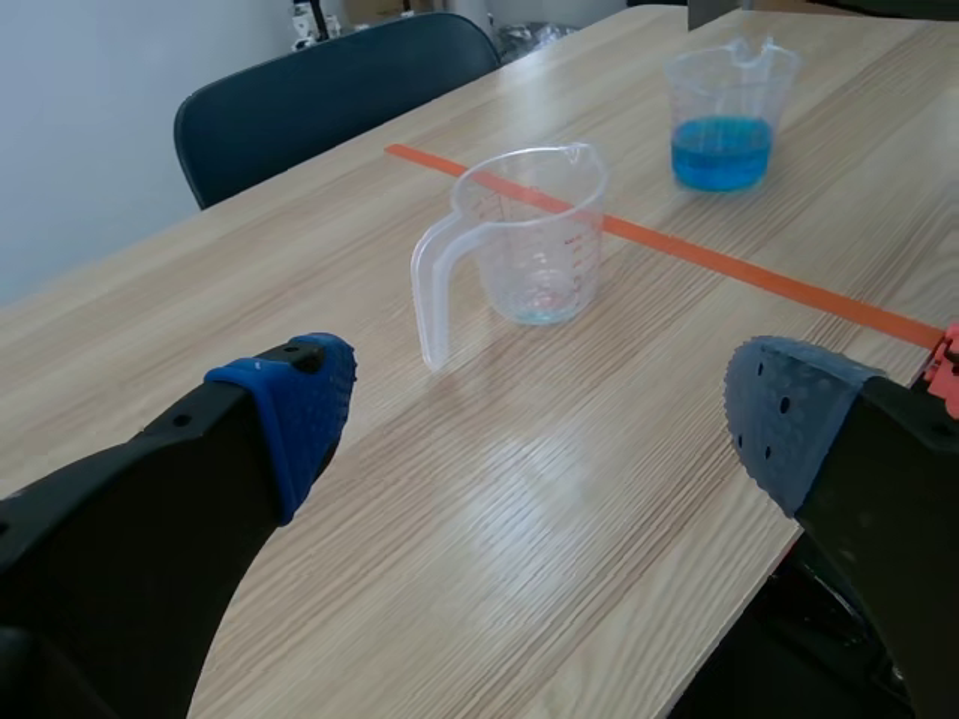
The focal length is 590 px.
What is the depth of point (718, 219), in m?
0.449
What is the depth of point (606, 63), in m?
0.736
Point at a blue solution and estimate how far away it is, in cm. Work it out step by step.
Pixel: (721, 153)
Endpoints: (672, 153), (769, 153)
Size in the image = 769 - 672 = 97 px
Actual size ≈ 7.3 cm
Distance from the camera = focal length · actual size / size in the image = 590 · 7.3 / 97 = 44.4 cm
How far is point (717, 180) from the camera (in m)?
0.467
